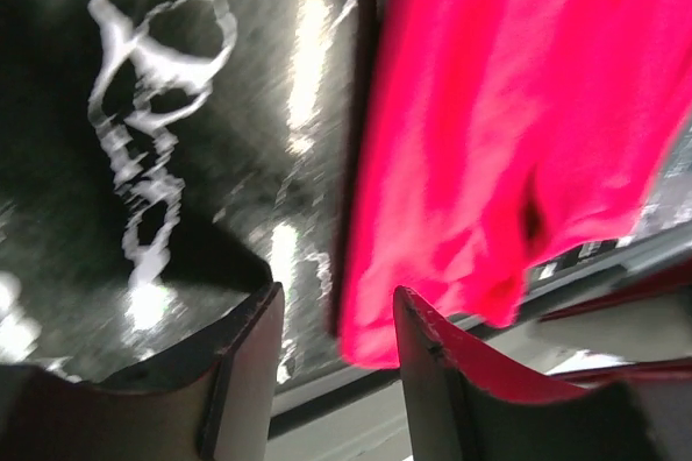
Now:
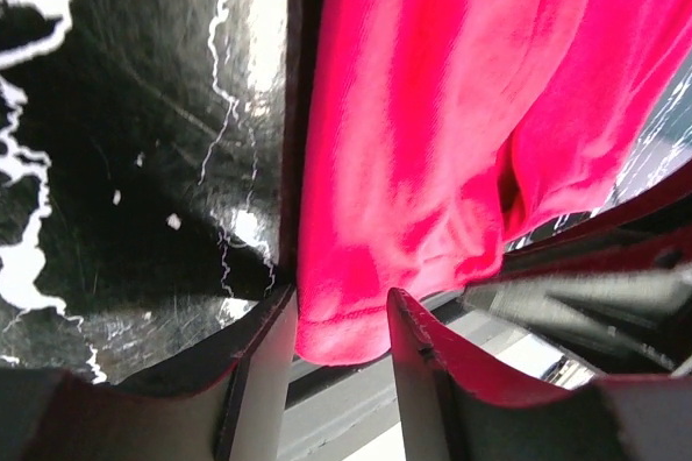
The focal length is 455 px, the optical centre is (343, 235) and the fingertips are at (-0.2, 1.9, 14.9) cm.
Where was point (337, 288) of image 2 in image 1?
[378, 296]
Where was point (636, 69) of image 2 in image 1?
[648, 112]
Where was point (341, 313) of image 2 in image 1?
[381, 319]
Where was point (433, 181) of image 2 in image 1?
[460, 206]
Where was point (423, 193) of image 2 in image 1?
[452, 217]
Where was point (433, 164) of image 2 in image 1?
[459, 193]
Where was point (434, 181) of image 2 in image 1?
[461, 206]
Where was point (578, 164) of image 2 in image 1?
[598, 196]
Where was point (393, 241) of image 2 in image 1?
[426, 258]
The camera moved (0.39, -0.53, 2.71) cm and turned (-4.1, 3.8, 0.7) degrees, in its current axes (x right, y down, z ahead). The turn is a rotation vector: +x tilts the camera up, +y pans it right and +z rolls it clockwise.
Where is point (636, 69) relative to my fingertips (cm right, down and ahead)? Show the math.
In image 1: (648, 112)
Lens distortion: small
Corrected for the turn = (648, 112) rotated by (4.1, -3.8, -0.7) degrees = (610, 79)
Parallax in x = 610 - 636 = -26 px
Pixels from centre = 610 - 343 = 267 px
Depth = (focal length · move right - pixels from centre · move ahead) / parallax = (455 · 0.39 - 267 · 2.71) / (-26) = (177.45 - 723.57) / (-26) = -546.12 / (-26) = 21.0 cm
Right of the camera ≈ 13.7 cm
Down from the camera ≈ -7.8 cm
From the fingertips = (right, down, depth) - fingertips = (13.7, -7.8, 21.0) - (-0.2, 1.9, 14.9) = (13.9, -9.7, 6.1) cm
Is that point where the fingertips would close? no
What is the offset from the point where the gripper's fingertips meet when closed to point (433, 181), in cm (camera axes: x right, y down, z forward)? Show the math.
In image 1: (460, 206)
Lens distortion: small
Corrected for the turn = (460, 206) rotated by (4.1, -3.8, -0.7) degrees = (428, 173)
Parallax in y = 173 - 181 = -8 px, too small to triangulate
Depth by eye ≈ 13.9 cm
Right of the camera = (x - centre x) · depth / focal length = (433 - 343) · 13.9 / 455 = 2.7 cm
Down from the camera = (y - centre y) · depth / focal length = (181 - 235) · 13.9 / 455 = -1.6 cm
From the fingertips = (right, down, depth) - fingertips = (2.7, -1.6, 13.9) - (-0.2, 1.9, 14.9) = (2.9, -3.5, -1.0) cm
Is that point where the fingertips would close? no
